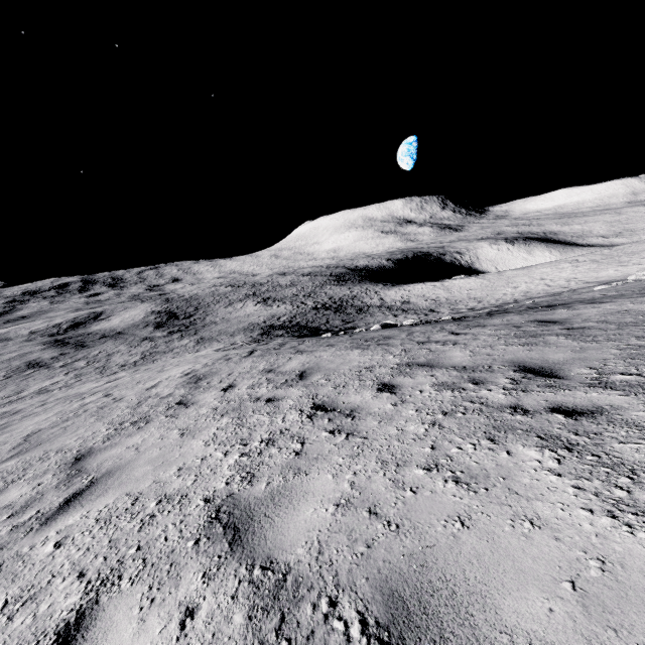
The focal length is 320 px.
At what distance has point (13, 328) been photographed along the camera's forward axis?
71938mm

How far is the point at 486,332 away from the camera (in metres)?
7.66

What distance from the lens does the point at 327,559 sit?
1.94m

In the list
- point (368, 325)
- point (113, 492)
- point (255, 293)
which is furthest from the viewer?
point (255, 293)

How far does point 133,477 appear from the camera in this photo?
3883mm

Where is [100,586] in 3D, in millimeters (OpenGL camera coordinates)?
(-1537, -1823, -2230)

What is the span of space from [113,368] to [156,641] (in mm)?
31330

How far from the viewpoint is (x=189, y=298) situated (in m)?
79.4

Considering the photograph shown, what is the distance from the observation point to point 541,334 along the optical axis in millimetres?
6207

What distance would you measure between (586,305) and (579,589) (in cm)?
954

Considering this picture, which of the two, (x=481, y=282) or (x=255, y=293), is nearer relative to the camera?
(x=481, y=282)

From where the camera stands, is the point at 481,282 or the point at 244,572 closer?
the point at 244,572

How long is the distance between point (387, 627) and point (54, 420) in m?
10.6

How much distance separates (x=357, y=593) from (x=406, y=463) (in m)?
1.24

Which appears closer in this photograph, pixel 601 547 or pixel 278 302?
pixel 601 547

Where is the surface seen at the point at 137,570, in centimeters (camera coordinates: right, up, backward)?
(-131, -175, -228)

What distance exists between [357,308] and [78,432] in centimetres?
4374

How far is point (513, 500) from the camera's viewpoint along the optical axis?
2.06 m

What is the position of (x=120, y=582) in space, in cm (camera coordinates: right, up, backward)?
(-139, -178, -222)

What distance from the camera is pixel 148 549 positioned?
2473 millimetres

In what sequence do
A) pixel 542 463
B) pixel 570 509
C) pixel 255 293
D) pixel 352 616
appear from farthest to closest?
pixel 255 293, pixel 542 463, pixel 570 509, pixel 352 616

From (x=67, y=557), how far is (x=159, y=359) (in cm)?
2823

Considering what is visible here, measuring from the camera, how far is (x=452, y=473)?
250cm
